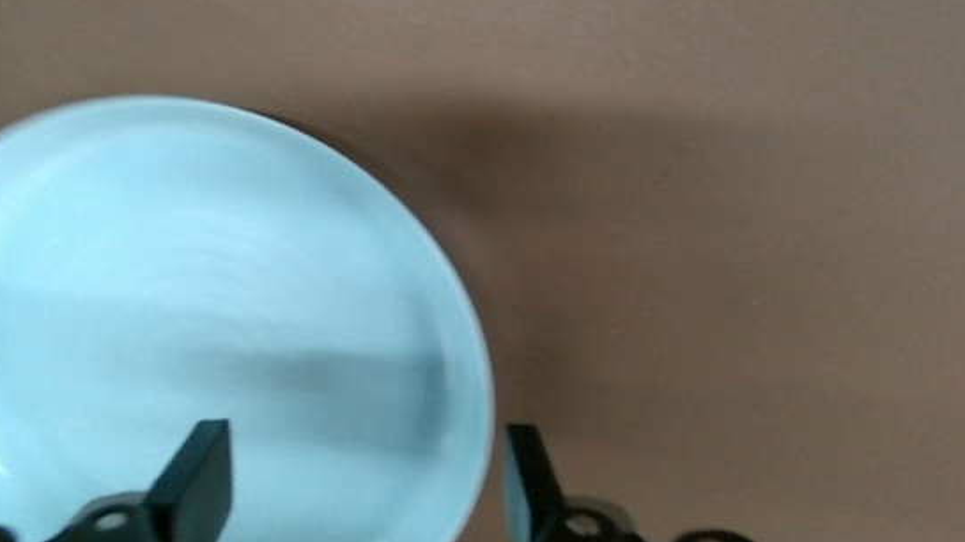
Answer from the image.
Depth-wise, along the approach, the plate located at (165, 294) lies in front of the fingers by 5 cm.
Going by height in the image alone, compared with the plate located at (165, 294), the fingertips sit lower.
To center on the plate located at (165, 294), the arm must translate left.
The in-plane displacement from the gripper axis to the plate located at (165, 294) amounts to 7 cm to the left and 3 cm up.
